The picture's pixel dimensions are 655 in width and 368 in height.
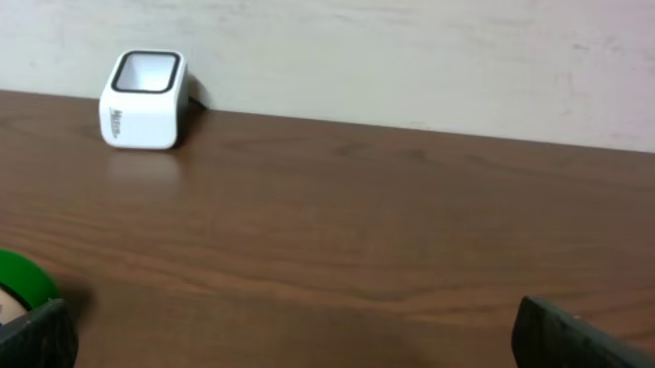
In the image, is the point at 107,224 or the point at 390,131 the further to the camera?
the point at 390,131

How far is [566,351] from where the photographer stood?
82 mm

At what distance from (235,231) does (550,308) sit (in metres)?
0.318

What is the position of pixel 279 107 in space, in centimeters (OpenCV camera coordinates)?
(-6.8, -10.7, 60.1)

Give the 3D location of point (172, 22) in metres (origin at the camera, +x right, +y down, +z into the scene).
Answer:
(-0.203, -0.213, 0.549)

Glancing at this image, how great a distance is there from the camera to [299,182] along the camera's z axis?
46.1 cm

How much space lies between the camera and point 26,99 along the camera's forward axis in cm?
58.8

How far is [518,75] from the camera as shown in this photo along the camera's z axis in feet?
1.838

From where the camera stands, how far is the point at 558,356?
0.085 metres

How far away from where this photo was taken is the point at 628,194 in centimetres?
50.0

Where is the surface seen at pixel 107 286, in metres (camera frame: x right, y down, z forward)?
(-0.165, 0.076, 0.309)

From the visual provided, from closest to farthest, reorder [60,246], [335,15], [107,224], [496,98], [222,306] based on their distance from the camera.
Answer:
[222,306] → [60,246] → [107,224] → [335,15] → [496,98]

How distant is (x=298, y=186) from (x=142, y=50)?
0.275 meters

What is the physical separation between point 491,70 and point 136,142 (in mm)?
441

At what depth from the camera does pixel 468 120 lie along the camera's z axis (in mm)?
594

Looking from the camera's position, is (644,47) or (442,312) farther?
(644,47)

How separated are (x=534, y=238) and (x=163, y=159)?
0.387 metres

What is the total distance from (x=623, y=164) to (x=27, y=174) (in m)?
0.690

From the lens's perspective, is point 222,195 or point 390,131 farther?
point 390,131

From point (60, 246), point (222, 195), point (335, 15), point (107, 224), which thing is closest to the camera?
point (60, 246)

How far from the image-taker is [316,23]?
54.1 centimetres

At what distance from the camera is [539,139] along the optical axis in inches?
23.69

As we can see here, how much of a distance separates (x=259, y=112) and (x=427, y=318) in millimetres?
388
